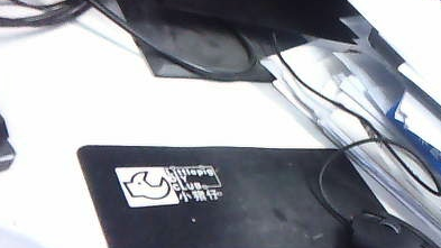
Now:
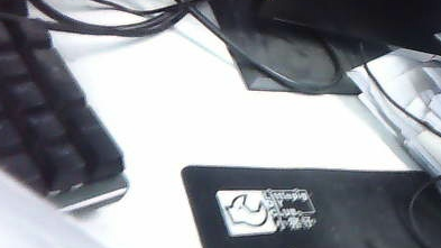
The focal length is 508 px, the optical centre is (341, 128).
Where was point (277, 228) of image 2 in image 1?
[180, 200]
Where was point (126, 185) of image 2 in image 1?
[12, 153]
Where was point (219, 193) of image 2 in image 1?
[117, 170]
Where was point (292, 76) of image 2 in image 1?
[202, 64]
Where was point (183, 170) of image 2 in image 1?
[79, 149]
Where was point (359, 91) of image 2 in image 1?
[273, 78]
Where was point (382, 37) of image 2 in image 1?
[293, 27]
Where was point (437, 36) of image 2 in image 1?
[341, 20]
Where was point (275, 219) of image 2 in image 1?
[178, 192]
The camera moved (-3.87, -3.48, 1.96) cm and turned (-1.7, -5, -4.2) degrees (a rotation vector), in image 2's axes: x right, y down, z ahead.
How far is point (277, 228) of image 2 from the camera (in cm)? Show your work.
Match in image 1: (180, 200)
Lens distortion: small
Corrected for the turn = (180, 200) rotated by (1.7, 5, 4.2) degrees = (224, 173)
Shift in y = 173 - 228 = -55 px
Pixels from centre = 173 - 128 = 45 px
Depth = (focal length × move down - pixels from centre × move ahead) / shift = (508 × (-3.48) - 45 × 1.96) / (-55) = (-1767.84 - 88.2) / (-55) = -1856.04 / (-55) = 33.7 cm
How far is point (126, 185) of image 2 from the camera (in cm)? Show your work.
Match in image 1: (12, 153)
Lens distortion: small
Corrected for the turn = (12, 153) rotated by (1.7, 5, 4.2) degrees = (71, 116)
Shift in y = 116 - 185 = -69 px
Pixels from centre = 116 - 128 = -12 px
Depth = (focal length × move down - pixels from centre × move ahead) / shift = (508 × (-3.48) - (-12) × 1.96) / (-69) = (-1767.84 - (-23.52)) / (-69) = -1744.32 / (-69) = 25.3 cm
